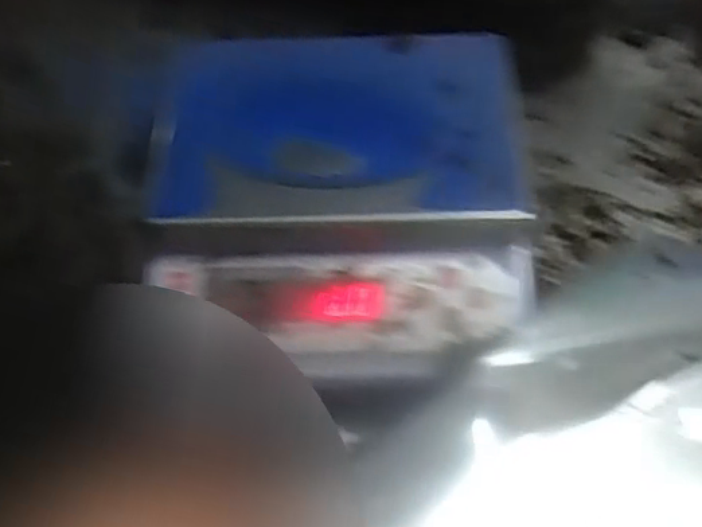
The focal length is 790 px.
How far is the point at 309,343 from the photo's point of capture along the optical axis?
0.559 metres

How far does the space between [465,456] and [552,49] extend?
1.399 feet

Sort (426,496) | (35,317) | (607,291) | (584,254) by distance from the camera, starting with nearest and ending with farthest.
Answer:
(35,317), (426,496), (607,291), (584,254)

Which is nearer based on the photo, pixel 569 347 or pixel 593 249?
pixel 569 347

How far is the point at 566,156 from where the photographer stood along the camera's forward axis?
2.422 feet

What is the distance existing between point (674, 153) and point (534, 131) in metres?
0.128

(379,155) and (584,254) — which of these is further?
(584,254)

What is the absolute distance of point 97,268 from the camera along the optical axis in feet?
1.693

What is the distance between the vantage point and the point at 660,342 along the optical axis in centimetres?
56.4

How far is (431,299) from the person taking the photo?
22.30 inches

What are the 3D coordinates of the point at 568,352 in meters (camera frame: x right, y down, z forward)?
(0.153, 0.063, 0.556)

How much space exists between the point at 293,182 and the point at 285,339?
117 millimetres

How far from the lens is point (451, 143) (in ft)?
1.976

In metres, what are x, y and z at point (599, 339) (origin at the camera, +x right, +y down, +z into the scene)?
(0.175, 0.054, 0.560)

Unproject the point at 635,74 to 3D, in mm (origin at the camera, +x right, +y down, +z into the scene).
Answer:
(287, -191, 802)

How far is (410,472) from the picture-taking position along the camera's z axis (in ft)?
1.779

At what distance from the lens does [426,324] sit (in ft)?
1.844

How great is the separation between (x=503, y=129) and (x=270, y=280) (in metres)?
0.209

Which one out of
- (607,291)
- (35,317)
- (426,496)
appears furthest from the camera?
(607,291)

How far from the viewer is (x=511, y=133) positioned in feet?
1.963

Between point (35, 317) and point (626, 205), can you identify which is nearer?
point (35, 317)

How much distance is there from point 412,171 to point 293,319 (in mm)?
142

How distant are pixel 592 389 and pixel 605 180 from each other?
24.0 cm
